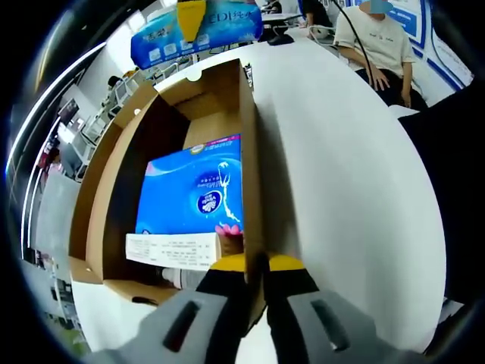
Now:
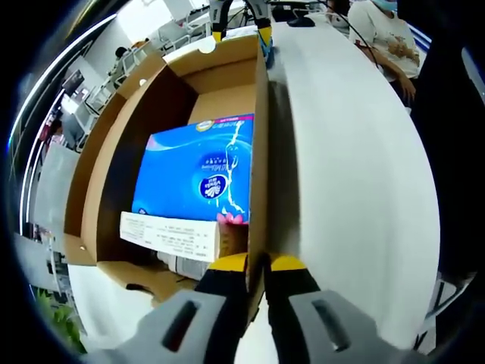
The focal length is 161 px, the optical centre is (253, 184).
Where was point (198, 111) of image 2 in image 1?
[191, 136]
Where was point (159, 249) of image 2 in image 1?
[164, 265]
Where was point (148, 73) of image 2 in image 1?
[141, 103]
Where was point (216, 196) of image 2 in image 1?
[212, 210]
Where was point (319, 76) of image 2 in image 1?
[300, 89]
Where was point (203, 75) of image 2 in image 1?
[193, 102]
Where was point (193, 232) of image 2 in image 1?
[195, 244]
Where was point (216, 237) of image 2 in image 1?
[217, 247]
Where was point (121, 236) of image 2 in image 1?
[127, 257]
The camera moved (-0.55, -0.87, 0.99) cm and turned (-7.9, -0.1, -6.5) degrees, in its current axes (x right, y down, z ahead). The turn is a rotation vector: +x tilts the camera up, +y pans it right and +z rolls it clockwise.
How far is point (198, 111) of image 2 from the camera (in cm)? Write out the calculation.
Same point in image 1: (191, 136)
Lens distortion: too large to triangulate
Depth ≈ 23.4 cm
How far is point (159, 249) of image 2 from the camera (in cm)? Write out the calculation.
Same point in image 1: (164, 265)
Lens distortion: too large to triangulate
Depth ≈ 10.3 cm
